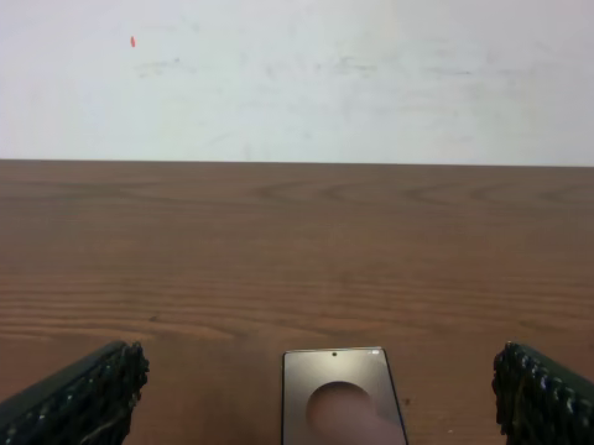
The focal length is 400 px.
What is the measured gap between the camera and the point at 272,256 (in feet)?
1.35

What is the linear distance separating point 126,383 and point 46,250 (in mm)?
387

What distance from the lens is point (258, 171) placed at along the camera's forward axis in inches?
23.22

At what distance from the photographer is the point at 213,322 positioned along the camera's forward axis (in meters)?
0.33

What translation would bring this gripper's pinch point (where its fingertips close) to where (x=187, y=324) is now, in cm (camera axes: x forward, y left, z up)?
(23.7, 9.3, -4.9)

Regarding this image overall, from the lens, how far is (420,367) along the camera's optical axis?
11.53 inches

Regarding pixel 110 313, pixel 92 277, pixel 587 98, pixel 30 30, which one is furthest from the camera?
pixel 587 98

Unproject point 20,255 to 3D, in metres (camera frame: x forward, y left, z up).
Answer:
(0.410, 0.272, -0.032)

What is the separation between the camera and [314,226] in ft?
1.51

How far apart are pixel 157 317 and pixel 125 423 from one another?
258 millimetres

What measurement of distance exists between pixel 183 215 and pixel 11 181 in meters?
0.26

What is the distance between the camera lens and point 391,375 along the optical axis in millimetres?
286

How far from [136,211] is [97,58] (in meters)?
0.22

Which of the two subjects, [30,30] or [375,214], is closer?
[375,214]

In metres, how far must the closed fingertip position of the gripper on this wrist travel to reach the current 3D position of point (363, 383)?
0.20

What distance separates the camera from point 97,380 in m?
0.08

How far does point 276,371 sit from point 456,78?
1.566 feet

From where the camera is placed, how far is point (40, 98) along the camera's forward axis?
562 millimetres

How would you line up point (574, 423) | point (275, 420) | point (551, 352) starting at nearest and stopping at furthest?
point (574, 423) < point (275, 420) < point (551, 352)

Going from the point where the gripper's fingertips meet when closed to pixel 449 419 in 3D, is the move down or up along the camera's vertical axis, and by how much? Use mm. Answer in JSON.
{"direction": "down", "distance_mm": 96}

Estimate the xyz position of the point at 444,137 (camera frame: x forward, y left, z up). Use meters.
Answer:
(0.603, -0.227, 0.130)

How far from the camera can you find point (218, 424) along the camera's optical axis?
0.26 metres

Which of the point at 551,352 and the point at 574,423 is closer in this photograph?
the point at 574,423

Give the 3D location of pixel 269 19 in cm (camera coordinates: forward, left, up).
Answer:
(51.7, 3.5, 26.1)

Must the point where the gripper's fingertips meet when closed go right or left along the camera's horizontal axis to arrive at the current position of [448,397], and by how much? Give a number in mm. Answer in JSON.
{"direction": "right", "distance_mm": 100}

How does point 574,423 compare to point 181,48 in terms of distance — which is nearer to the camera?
point 574,423

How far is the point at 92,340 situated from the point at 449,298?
300 mm
